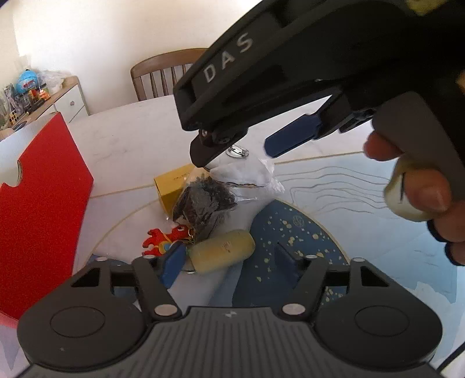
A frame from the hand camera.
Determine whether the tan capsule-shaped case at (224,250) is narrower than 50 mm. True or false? true
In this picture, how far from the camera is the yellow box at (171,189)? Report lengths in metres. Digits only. 0.19
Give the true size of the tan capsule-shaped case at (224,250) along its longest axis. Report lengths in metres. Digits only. 0.05
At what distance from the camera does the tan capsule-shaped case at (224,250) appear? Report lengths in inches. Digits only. 6
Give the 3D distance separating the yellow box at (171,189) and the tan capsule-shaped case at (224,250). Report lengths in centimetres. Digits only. 7
